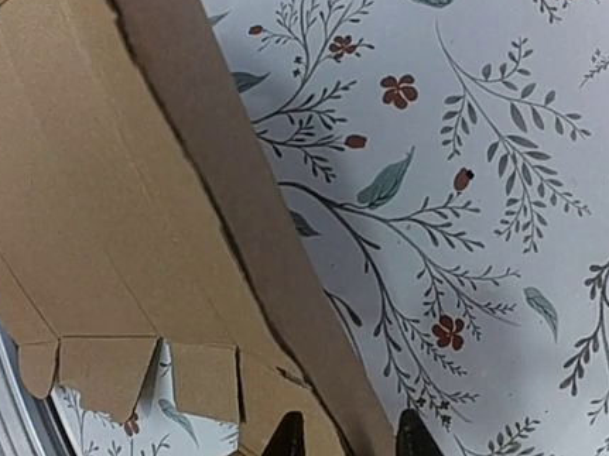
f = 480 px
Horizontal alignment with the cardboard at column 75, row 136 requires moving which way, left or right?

Left.

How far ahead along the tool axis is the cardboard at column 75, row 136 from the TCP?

9.6 centimetres.

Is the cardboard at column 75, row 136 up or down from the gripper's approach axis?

Up.

